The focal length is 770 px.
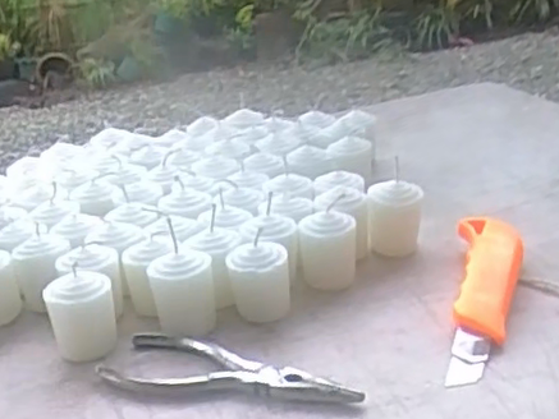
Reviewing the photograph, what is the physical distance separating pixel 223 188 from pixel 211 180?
2.6 cm

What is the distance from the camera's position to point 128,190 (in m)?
0.59

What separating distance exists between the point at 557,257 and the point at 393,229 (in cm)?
11.2

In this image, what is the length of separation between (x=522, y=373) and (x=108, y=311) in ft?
0.77

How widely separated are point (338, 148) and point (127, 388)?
309 millimetres

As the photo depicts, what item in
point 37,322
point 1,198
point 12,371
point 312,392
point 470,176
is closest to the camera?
point 312,392

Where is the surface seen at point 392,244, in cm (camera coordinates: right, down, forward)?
(8.0, 2.5, 54.9)

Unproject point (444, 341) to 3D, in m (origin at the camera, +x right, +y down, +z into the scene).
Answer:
(0.094, 0.075, 0.437)

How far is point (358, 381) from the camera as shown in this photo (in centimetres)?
41.3

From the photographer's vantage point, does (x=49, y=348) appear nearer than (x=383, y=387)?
No

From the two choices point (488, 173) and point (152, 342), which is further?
point (488, 173)

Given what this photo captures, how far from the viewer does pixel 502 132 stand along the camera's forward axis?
78.7 cm

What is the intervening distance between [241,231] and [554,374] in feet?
0.69

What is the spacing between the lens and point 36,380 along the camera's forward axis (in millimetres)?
444

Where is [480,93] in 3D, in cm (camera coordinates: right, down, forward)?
(23.5, -13.6, 90.0)

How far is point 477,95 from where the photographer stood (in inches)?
35.43

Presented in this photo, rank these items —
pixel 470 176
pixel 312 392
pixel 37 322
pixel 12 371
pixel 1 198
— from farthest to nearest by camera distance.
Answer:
pixel 470 176, pixel 1 198, pixel 37 322, pixel 12 371, pixel 312 392

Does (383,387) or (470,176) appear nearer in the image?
(383,387)

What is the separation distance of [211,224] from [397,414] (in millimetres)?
196

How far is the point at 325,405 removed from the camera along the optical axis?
0.39 metres

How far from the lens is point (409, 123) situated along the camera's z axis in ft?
2.76

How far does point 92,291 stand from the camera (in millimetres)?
446

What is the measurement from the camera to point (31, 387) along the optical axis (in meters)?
0.44
